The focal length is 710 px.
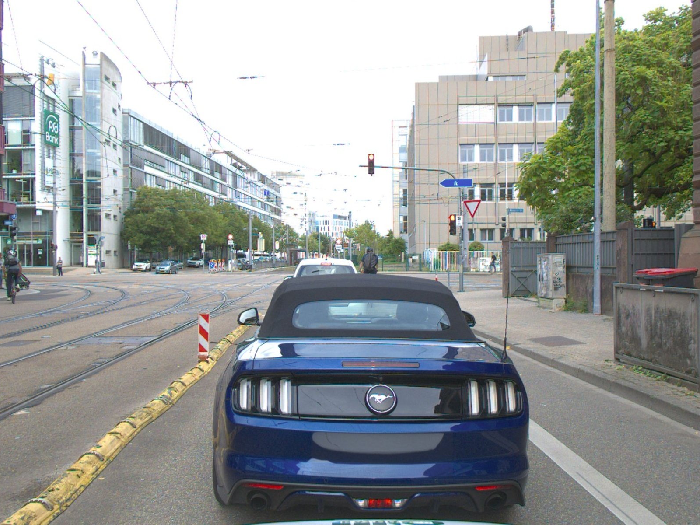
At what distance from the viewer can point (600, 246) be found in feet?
52.7

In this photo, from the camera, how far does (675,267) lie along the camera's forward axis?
1221cm

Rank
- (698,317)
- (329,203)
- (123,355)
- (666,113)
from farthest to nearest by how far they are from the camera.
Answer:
(329,203), (666,113), (123,355), (698,317)

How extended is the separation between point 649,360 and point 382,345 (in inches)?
239

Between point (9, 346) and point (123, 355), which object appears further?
point (9, 346)

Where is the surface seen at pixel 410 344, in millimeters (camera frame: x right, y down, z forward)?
(340, 443, 3977)

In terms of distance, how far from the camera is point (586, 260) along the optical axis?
17.2 meters

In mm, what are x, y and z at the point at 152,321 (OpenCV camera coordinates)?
(-4757, 1360, 16985)

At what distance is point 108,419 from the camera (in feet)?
22.1

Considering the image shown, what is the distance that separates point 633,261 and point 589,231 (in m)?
4.08

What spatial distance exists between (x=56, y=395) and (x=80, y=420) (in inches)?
59.4

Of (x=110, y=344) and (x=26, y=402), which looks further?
(x=110, y=344)

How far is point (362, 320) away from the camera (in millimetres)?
6377

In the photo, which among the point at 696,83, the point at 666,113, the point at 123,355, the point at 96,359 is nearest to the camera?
the point at 96,359

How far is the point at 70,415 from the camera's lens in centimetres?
686

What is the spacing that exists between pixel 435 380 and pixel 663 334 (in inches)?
235

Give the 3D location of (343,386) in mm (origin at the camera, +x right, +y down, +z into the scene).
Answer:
(-34, 599, 3601)

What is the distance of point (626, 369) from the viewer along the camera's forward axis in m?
8.99

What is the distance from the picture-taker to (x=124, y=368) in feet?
31.9

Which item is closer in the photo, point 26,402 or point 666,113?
point 26,402

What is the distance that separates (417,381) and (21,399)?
575cm

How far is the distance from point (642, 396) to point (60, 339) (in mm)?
10409

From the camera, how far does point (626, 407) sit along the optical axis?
24.6ft
